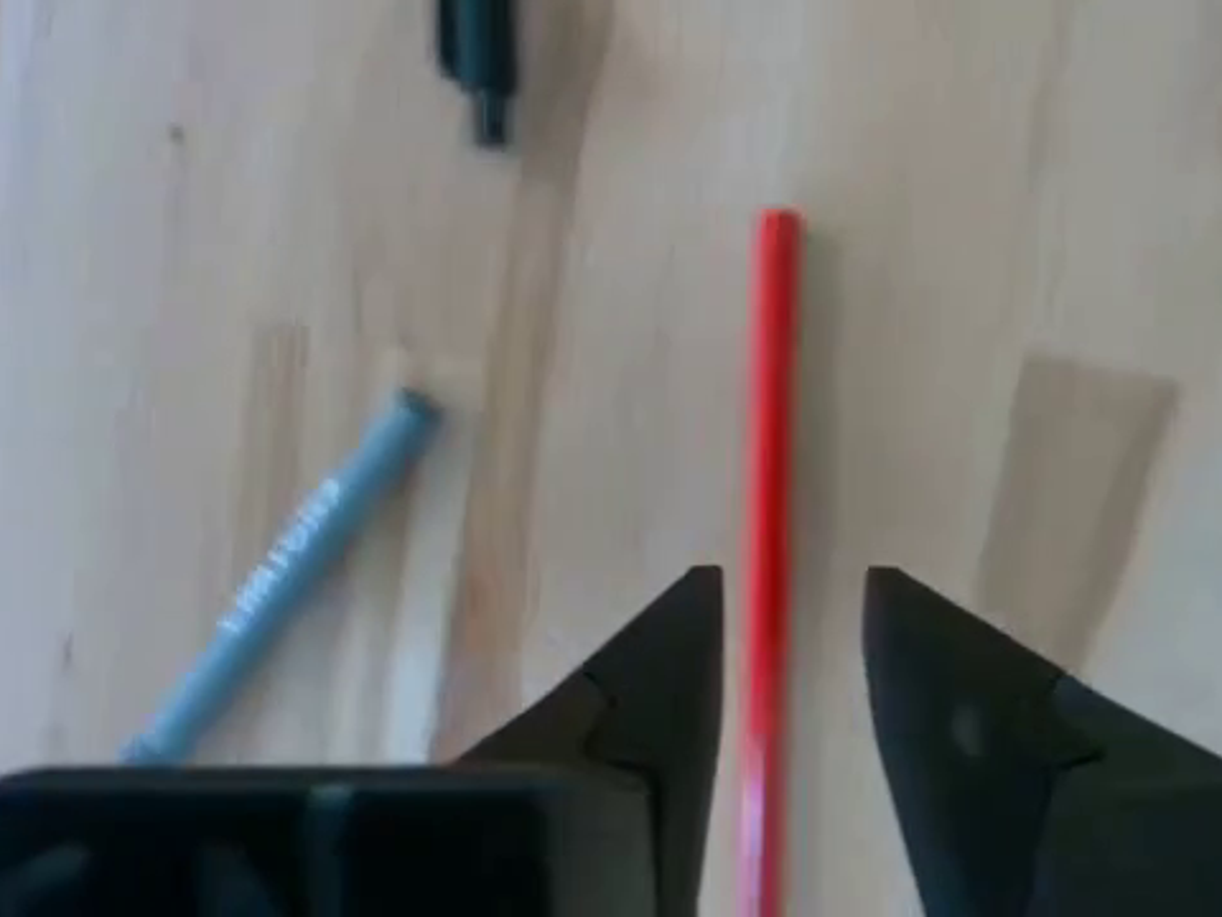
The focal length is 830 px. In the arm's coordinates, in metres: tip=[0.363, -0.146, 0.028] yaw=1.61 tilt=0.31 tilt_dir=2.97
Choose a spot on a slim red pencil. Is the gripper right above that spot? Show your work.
Slim red pencil: pixel (770, 487)
Going straight down, the gripper lands at: (773, 562)
Error right in the picture ≈ 0.000 m
Error up in the picture ≈ 0.014 m
Picture right, in the arm's axes = (cos(yaw), sin(yaw)) = (cos(1.61), sin(1.61)) = (-0.039, 0.999)
Picture up, in the arm's axes = (-sin(yaw), cos(yaw)) = (-0.999, -0.039)
Move = error right * picture right + error up * picture up = 0.000 * (-0.039, 0.999) + 0.014 * (-0.999, -0.039) = (-0.014, -0.001) m
Goal = tip + move = (0.363, -0.146) + (-0.014, -0.001) = (0.349, -0.147) m
Distance to move = sqrt((-0.014)^2 + (-0.001)^2) = 0.014 m
Lined up (within 0.02 m)? 0.014 < 0.02, so yes
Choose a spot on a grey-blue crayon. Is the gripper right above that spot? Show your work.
Grey-blue crayon: pixel (288, 574)
Going straight down, the gripper lands at: (773, 562)
Error right in the picture ≈ -0.082 m
Error up in the picture ≈ 0.000 m
Picture right, in the arm's axes = (cos(yaw), sin(yaw)) = (cos(1.61), sin(1.61)) = (-0.039, 0.999)
Picture up, in the arm's axes = (-sin(yaw), cos(yaw)) = (-0.999, -0.039)
Move = error right * picture right + error up * picture up = -0.082 * (-0.039, 0.999) + 0.000 * (-0.999, -0.039) = (0.003, -0.082) m
Goal = tip + move = (0.363, -0.146) + (0.003, -0.082) = (0.366, -0.228) m
Distance to move = sqrt(0.003^2 + (-0.082)^2) = 0.082 m
Lined up (within 0.02 m)? 0.082 >= 0.02, so no
